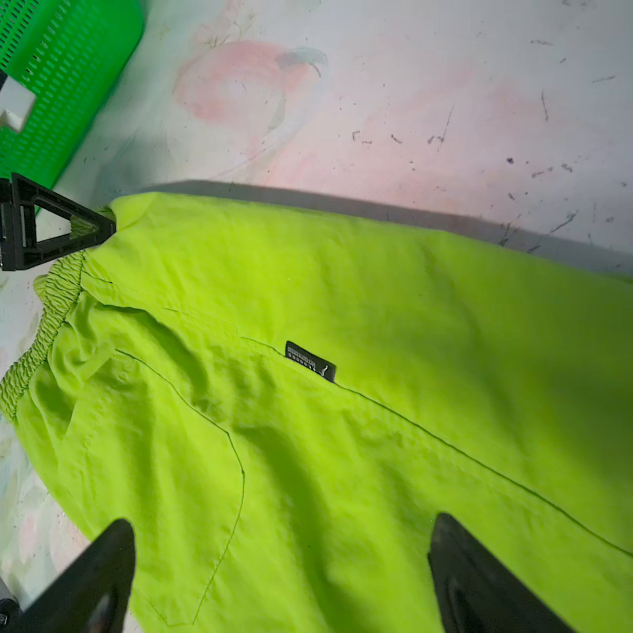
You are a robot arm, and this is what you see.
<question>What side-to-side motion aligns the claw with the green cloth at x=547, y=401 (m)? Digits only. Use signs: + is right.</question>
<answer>0.121</answer>
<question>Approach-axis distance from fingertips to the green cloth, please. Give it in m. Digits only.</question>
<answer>0.063</answer>
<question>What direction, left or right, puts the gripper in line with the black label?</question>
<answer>right</answer>
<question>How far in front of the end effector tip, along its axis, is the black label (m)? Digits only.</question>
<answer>0.123</answer>
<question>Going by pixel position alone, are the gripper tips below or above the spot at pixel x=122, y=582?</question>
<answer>above</answer>
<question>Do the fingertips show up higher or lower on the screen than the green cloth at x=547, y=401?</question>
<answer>lower</answer>
